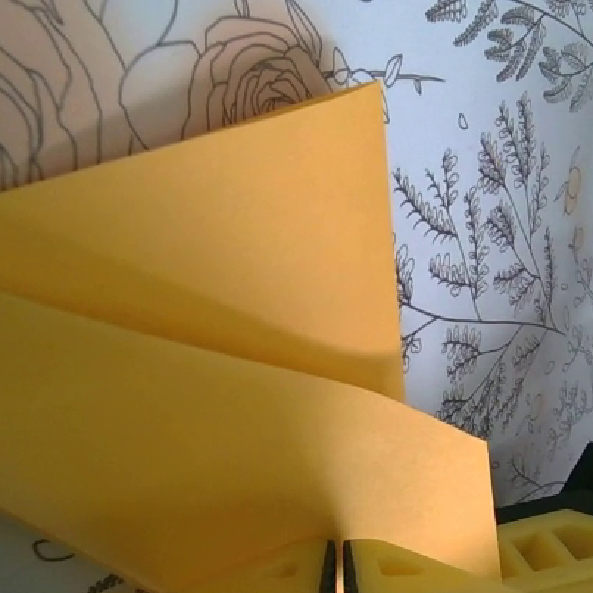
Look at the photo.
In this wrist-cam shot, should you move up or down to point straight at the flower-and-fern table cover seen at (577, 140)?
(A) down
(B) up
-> B
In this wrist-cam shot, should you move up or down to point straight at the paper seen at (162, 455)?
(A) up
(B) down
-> A
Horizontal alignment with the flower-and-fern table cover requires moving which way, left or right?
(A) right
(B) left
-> A
